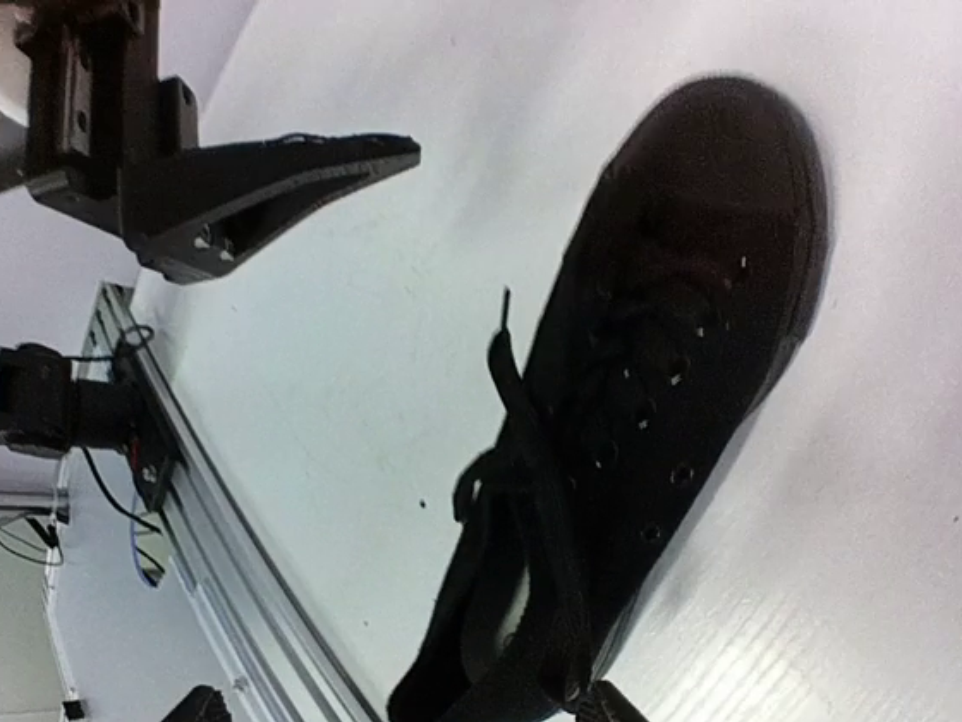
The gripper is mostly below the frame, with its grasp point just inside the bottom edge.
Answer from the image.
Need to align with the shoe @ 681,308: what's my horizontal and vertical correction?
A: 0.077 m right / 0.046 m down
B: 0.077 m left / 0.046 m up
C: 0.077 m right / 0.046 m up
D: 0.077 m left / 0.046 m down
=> C
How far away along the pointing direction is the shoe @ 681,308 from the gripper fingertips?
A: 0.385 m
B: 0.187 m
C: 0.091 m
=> C
